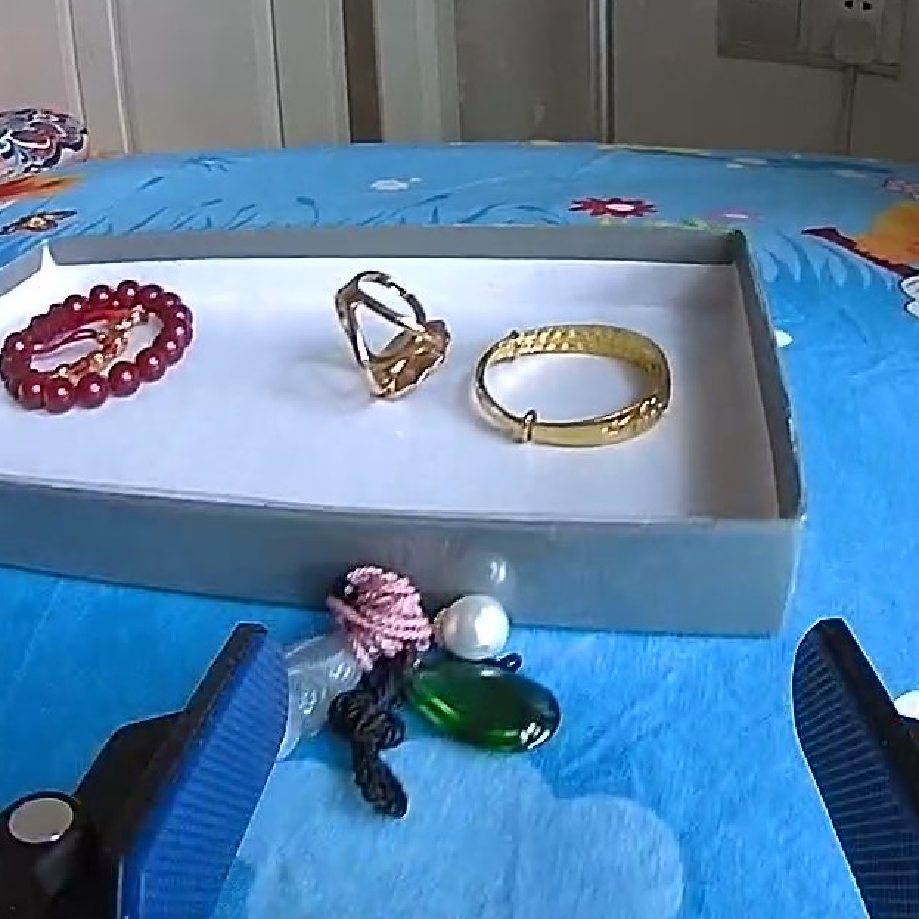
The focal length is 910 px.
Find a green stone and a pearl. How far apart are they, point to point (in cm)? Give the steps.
Green stone: pixel (474, 701), depth ≈ 17.1 cm
Pearl: pixel (474, 627), depth ≈ 18.3 cm
Offset across the image ≈ 1.2 cm
Depth offset = 18.3 - 17.1 = 1.2 cm
Straight-line distance = √(offset across the image² + depth offset²) = √(1.2² + 1.2²) = 1.7 cm
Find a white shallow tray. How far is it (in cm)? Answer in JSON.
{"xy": [252, 474], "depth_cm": 25.0}
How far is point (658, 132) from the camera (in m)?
0.863
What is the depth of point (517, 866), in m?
0.145
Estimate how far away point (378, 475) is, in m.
0.248
